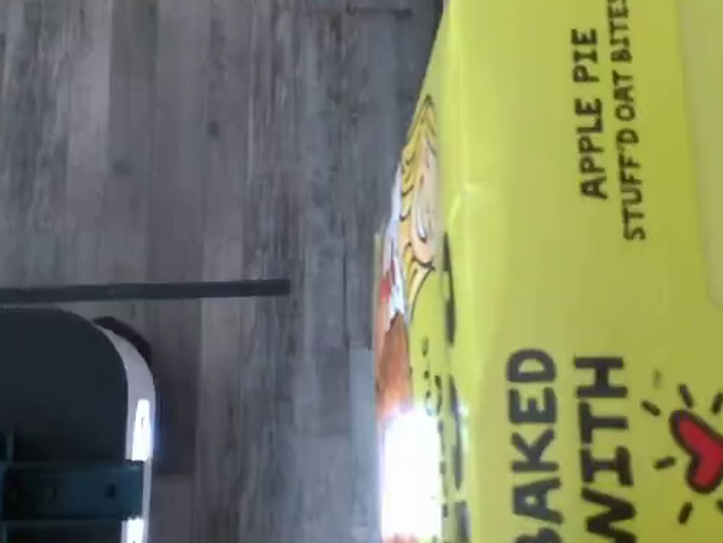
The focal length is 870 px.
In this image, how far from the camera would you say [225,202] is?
1038 mm

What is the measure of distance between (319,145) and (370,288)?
0.19m

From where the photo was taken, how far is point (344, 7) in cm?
109.3

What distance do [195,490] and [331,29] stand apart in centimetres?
57.6

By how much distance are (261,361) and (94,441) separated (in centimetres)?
36.5

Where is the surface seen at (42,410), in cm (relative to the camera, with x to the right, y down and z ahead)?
(-23.7, 10.3, 64.7)

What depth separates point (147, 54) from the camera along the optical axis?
3.531 feet

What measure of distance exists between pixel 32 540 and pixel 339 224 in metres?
0.53

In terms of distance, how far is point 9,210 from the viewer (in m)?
1.03

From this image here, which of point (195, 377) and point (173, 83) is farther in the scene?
point (173, 83)

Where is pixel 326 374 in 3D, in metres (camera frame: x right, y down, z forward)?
(-0.040, 0.119, 0.997)

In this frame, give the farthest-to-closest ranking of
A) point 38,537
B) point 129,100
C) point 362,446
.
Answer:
point 129,100 > point 362,446 > point 38,537

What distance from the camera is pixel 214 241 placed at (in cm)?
102.8

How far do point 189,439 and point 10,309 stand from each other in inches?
14.11

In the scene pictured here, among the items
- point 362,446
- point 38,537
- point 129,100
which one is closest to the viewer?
point 38,537

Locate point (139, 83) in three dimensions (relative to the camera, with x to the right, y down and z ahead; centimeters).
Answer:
(-27.2, -23.0, 106.8)

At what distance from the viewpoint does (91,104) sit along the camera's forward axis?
1.06 meters

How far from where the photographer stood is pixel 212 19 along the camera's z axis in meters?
1.09

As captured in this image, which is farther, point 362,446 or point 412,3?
point 412,3

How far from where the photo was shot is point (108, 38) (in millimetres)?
1080

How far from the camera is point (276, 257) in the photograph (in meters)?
1.02

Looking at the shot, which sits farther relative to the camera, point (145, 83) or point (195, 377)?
point (145, 83)

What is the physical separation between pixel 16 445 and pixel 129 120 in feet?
1.72
